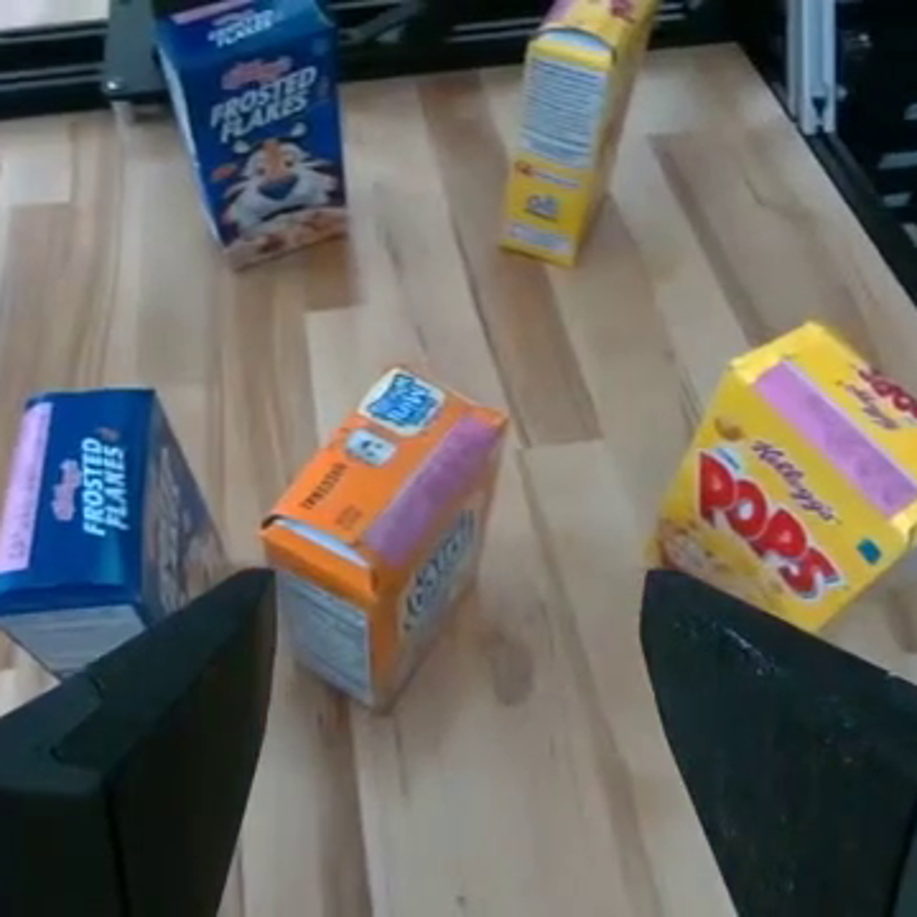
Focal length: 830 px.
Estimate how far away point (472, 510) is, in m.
0.270
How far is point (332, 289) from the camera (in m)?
0.448
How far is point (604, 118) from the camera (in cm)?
37.6
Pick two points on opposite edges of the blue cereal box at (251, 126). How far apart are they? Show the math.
Real span ≈ 7.6 cm
Opposite edges: (188, 143), (338, 103)
Apparent span = √((338 - 188)² + (143 - 103)²) = 155 px
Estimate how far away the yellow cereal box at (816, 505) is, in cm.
25.2
